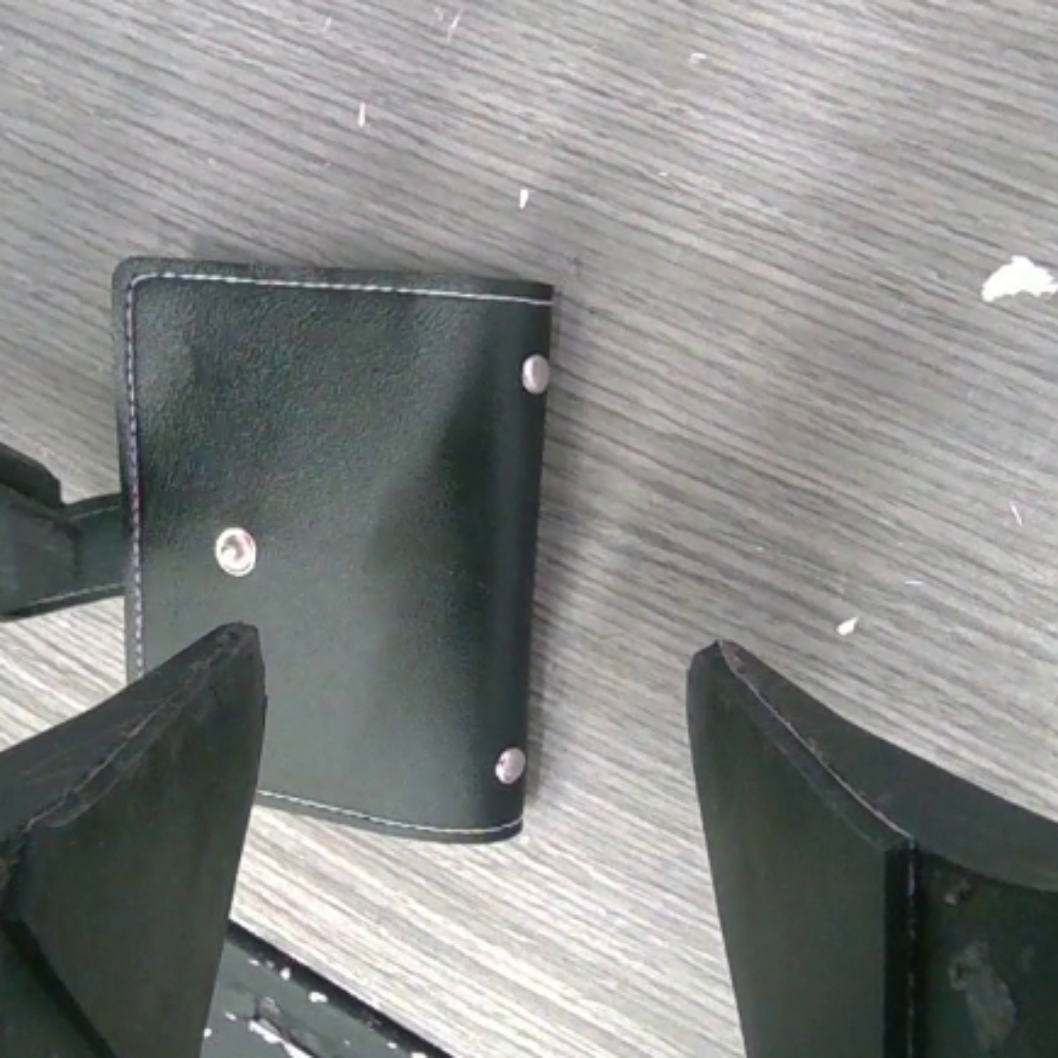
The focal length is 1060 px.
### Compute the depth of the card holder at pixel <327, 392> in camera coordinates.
around 18.8 cm

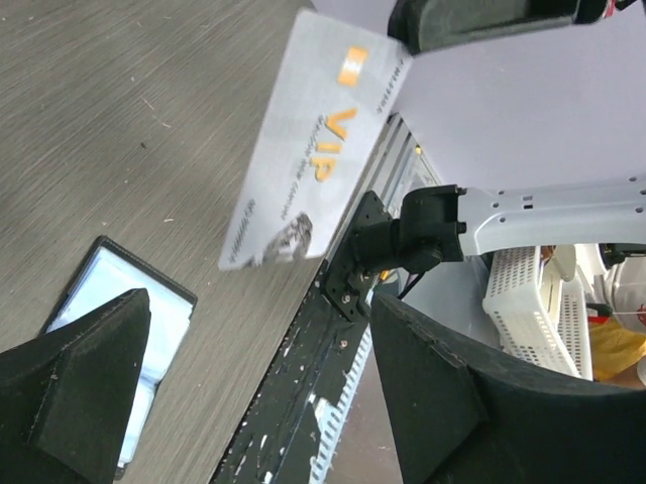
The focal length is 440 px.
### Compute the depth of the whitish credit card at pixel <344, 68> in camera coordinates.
around 12.9 cm

